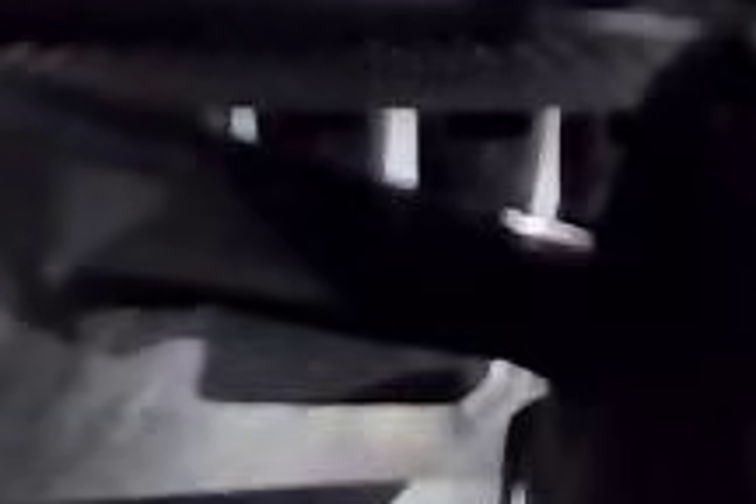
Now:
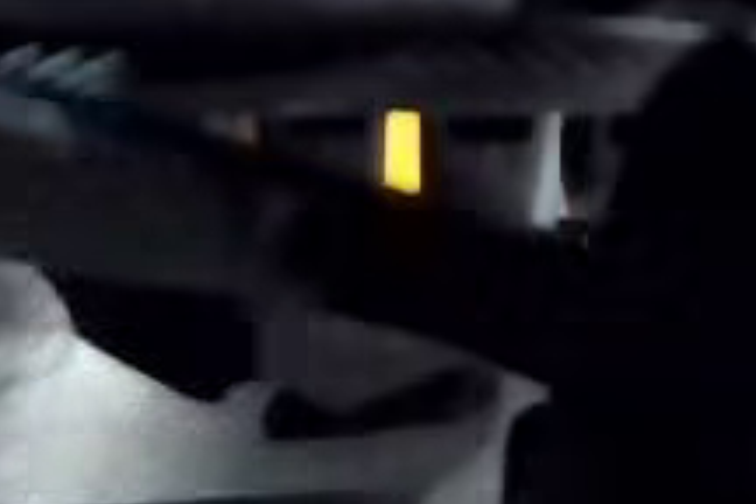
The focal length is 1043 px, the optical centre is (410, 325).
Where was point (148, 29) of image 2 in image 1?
on the gripper
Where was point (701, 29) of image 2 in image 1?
on the gripper
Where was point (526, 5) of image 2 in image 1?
on the gripper
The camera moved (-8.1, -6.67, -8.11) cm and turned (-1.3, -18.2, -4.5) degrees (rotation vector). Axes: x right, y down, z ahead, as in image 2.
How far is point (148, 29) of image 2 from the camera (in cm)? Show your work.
Match in image 1: it moves with the camera, so can't triangulate
Depth ~ 6.0 cm
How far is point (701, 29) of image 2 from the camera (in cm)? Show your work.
Match in image 1: it moves with the camera, so can't triangulate
Depth ~ 5.7 cm
